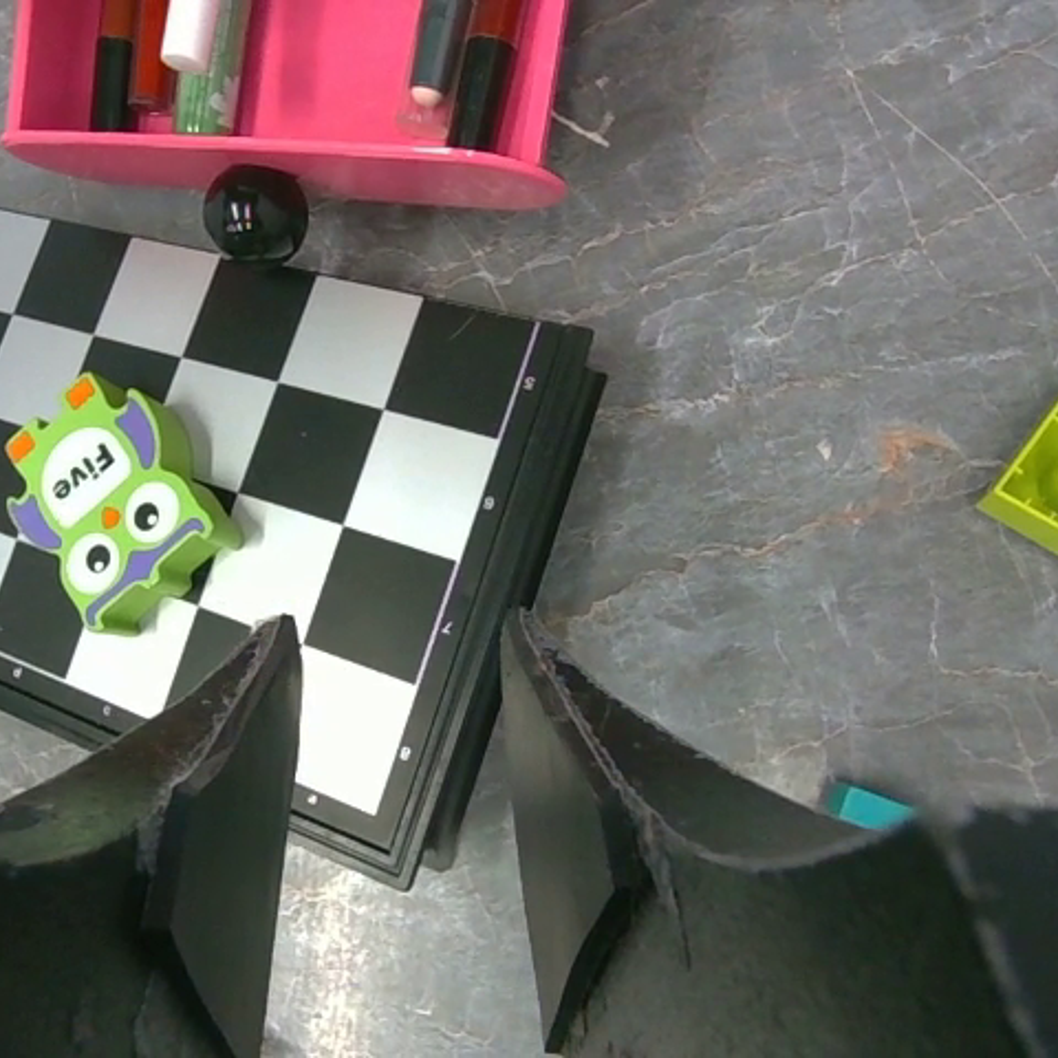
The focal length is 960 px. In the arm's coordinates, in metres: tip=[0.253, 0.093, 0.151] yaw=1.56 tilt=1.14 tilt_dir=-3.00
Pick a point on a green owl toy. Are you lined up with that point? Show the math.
Green owl toy: pixel (113, 508)
Going straight down, the gripper lands at: (551, 693)
Offset right in the picture ≈ -0.115 m
Offset up in the picture ≈ 0.051 m
Picture right, in the arm's axes = (cos(yaw), sin(yaw)) = (cos(1.56), sin(1.56)) = (0.011, 1.000)
Picture up, in the arm's axes = (-sin(yaw), cos(yaw)) = (-1.000, 0.011)
Move = offset right × picture right + offset up × picture up = -0.115 × (0.011, 1.000) + 0.051 × (-1.000, 0.011) = (-0.052, -0.114) m
Target = tip + move = (0.253, 0.093) + (-0.052, -0.114) = (0.201, -0.021) m
Distance to move = √((-0.052)² + (-0.114)²) = 0.125 m
Lined up (within 0.02 m)? 0.125 ≥ 0.02, so no
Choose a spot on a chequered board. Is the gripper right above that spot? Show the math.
Chequered board: pixel (347, 386)
Going straight down, the gripper lands at: (551, 693)
Offset right in the picture ≈ -0.051 m
Offset up in the picture ≈ 0.086 m
Picture right, in the arm's axes = (cos(yaw), sin(yaw)) = (cos(1.56), sin(1.56)) = (0.011, 1.000)
Picture up, in the arm's axes = (-sin(yaw), cos(yaw)) = (-1.000, 0.011)
Move = offset right × picture right + offset up × picture up = -0.051 × (0.011, 1.000) + 0.086 × (-1.000, 0.011) = (-0.087, -0.050) m
Target = tip + move = (0.253, 0.093) + (-0.087, -0.050) = (0.166, 0.043) m
Distance to move = √((-0.087)² + (-0.050)²) = 0.100 m
Lined up (within 0.02 m)? 0.100 ≥ 0.02, so no
